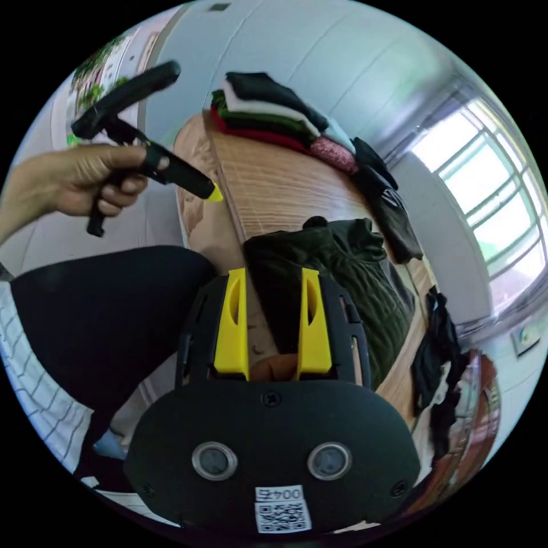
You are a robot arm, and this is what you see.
Operator: What's the distance to the spot at column 329, row 165 from the camera position?
Robot: Approximately 737 millimeters
Operator: Report the point-to-point distance between the spot at column 399, row 222 and the spot at column 329, row 165.
Robot: Approximately 524 millimeters
Operator: The spot at column 311, row 415 vs the spot at column 399, row 222: is the first one nearer the camera? True or false?
Robot: True
Operator: Estimate, in the real 3D scene, the distance from the spot at column 380, row 242 to the spot at column 327, row 169.
Robot: Approximately 552 millimeters
Operator: How far away from the viewer does the spot at column 327, row 169 sit?
Robot: Approximately 694 millimeters
